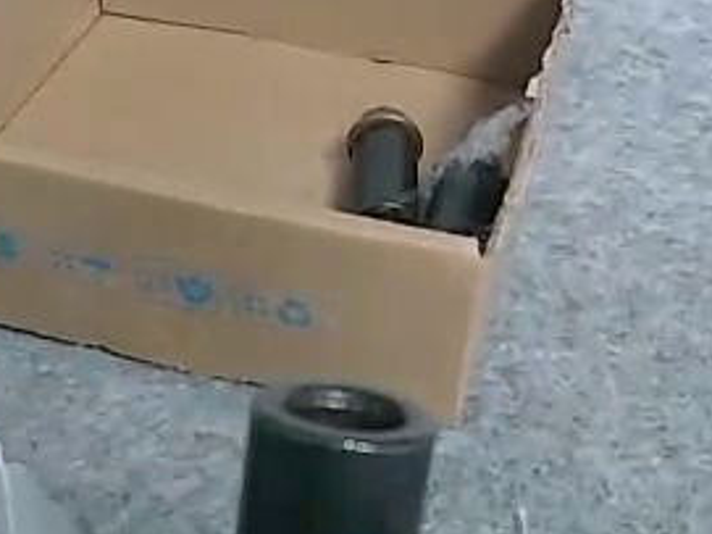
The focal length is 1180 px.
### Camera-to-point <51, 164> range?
approx. 24.6 centimeters

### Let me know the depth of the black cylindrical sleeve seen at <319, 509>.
approx. 12.1 centimeters

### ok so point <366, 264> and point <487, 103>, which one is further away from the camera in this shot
point <487, 103>

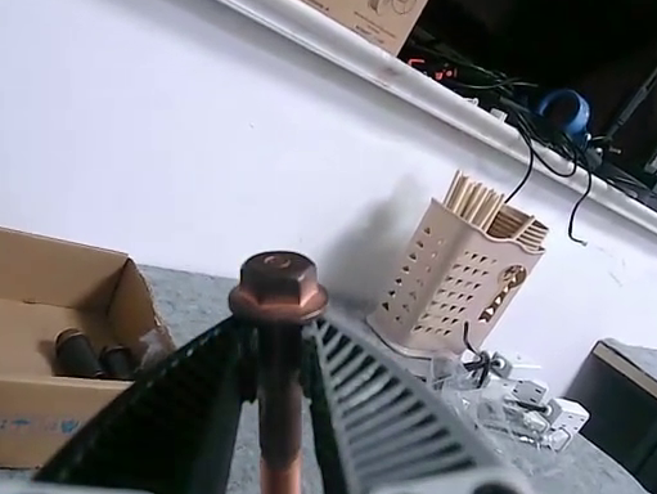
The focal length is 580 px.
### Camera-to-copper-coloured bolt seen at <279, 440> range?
approx. 13.4 centimeters

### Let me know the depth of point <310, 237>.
approx. 63.0 centimeters

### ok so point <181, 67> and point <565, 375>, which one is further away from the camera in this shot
point <565, 375>

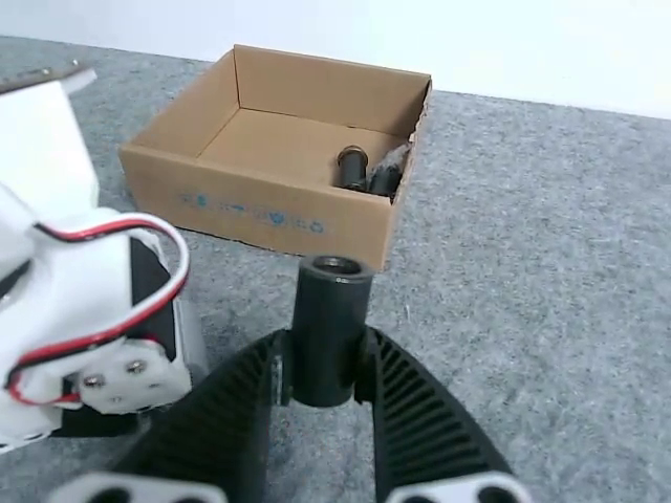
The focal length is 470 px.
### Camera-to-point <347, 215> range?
approx. 24.0 centimeters

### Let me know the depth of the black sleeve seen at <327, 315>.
approx. 10.6 centimeters

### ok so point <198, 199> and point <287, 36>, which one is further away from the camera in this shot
point <287, 36>

